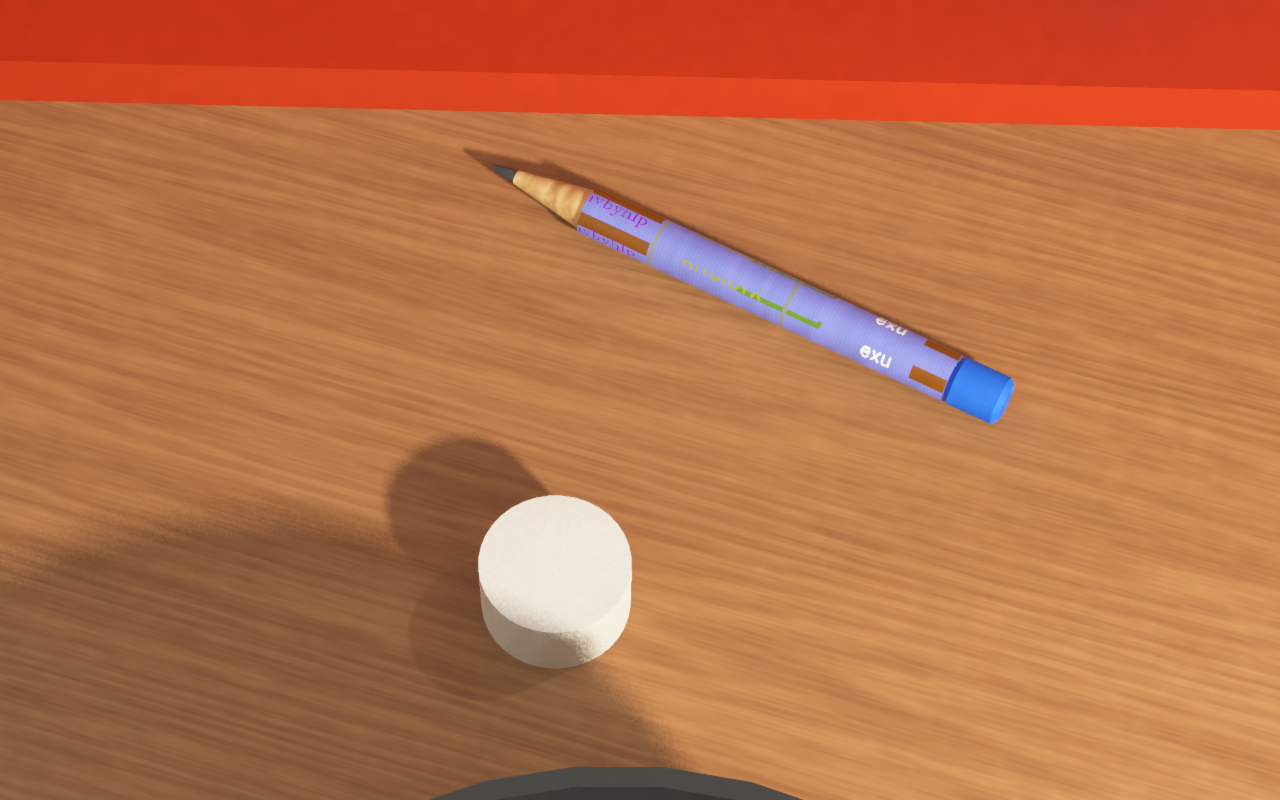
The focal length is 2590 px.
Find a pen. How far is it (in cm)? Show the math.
Pixel: (774, 296)
Edge pixels: (492, 166), (1007, 404)
Span in pixels = √((1007 - 492)² + (404 - 166)²) = 567 px
True span ≈ 10.3 cm
Distance from the camera = focal length · true span / span in pixels = 2590 · 10.3 / 567 = 47.0 cm
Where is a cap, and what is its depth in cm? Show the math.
Pixel: (555, 581)
Edge pixels: (555, 496), (555, 667)
Span in pixels = 667 - 496 = 171 px
True span ≈ 2.8 cm
Distance from the camera = focal length · true span / span in pixels = 2590 · 2.8 / 171 = 42.4 cm
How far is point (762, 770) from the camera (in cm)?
41.6
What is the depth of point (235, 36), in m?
0.474
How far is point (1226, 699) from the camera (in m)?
0.423
